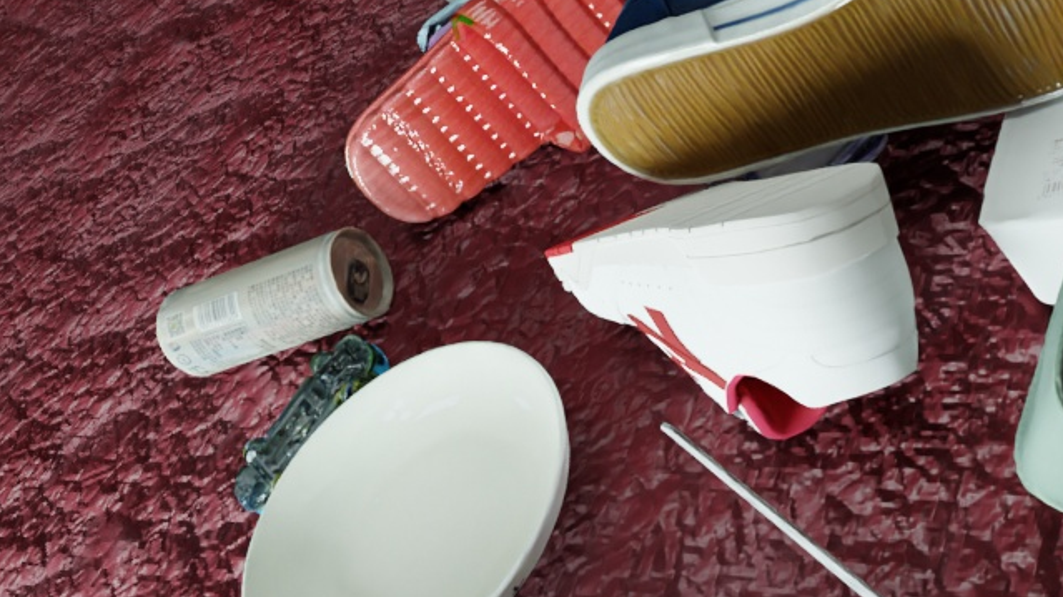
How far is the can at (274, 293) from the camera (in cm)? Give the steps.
Opposite edges: (160, 347), (389, 261)
True size parallel to the image plane ≈ 13.9 cm
Apparent size = sqrt((389 - 160)^2 + (347 - 261)^2) = 245 px
Focal length ≈ 1530 px
Depth = focal length * true size / apparent size = 1530 * 13.9 / 245 = 86.8 cm
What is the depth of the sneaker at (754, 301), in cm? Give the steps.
Opposite edges: (564, 288), (885, 180)
True size parallel to the image plane ≈ 14.5 cm
Apparent size = sqrt((885 - 564)^2 + (288 - 180)^2) = 339 px
Depth = focal length * true size / apparent size = 1530 * 14.5 / 339 = 65.4 cm
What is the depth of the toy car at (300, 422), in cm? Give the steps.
Opposite edges: (372, 343), (234, 495)
True size parallel to the image plane ≈ 10.7 cm
Apparent size = sqrt((372 - 234)^2 + (495 - 343)^2) = 205 px
Depth = focal length * true size / apparent size = 1530 * 10.7 / 205 = 79.9 cm
